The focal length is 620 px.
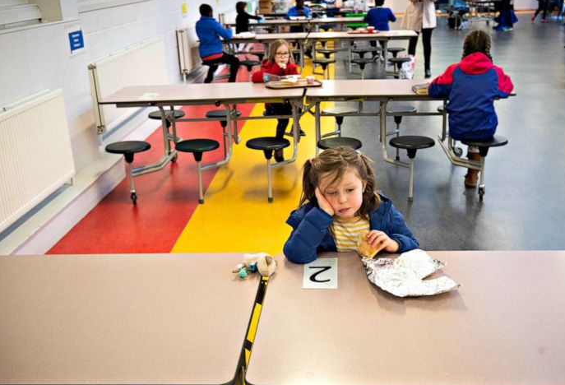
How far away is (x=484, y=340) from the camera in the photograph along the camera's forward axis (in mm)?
1499

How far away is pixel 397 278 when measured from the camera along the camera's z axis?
180cm

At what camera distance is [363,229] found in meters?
2.09

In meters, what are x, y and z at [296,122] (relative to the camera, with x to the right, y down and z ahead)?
(0.12, -0.58, 5.25)

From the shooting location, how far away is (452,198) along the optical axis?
4728 mm

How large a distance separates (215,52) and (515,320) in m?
8.02

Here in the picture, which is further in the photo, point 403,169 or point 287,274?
point 403,169

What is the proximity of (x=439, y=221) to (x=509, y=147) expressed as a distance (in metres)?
2.21

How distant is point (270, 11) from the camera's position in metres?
15.2

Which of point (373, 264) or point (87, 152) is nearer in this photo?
point (373, 264)

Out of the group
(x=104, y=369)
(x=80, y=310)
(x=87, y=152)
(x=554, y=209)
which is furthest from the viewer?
(x=87, y=152)

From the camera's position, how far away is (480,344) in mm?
1485

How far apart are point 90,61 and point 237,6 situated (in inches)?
228

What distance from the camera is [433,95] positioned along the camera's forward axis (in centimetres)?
477

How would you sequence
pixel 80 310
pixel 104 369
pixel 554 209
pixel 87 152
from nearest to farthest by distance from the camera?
pixel 104 369 → pixel 80 310 → pixel 554 209 → pixel 87 152

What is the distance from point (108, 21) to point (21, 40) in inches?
76.9

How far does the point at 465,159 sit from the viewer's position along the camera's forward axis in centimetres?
490

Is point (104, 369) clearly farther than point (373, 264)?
No

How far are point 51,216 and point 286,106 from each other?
2461 millimetres

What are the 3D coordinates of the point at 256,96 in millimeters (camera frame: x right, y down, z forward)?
(-201, -742, 4905)

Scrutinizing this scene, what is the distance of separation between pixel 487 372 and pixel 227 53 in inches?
361

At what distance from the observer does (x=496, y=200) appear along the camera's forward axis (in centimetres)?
467

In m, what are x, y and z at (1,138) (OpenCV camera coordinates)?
(-1.65, -0.31, 3.78)
